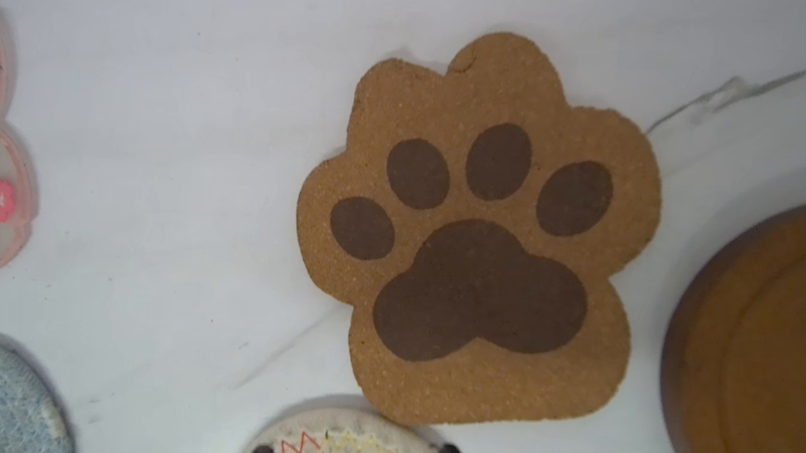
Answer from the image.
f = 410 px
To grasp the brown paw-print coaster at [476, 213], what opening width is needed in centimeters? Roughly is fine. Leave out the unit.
12
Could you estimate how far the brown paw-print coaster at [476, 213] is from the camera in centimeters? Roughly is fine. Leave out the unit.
14
